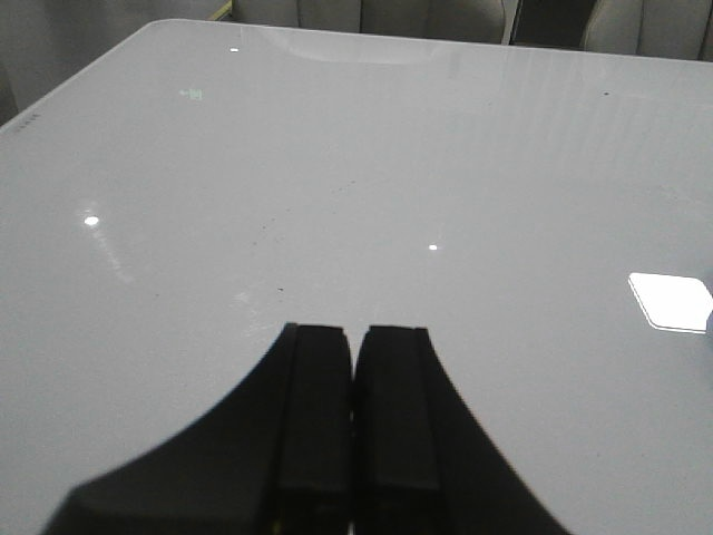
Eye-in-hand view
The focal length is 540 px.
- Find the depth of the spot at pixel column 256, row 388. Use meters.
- 0.089 meters
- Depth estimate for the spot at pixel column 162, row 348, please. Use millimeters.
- 300 millimeters
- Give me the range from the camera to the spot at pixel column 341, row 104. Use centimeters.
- 60.8 centimeters
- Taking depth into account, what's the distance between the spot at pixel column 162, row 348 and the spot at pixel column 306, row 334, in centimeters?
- 21.6 centimeters
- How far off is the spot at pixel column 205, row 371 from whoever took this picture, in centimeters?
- 28.9 centimeters
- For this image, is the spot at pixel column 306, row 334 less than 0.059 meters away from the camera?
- no
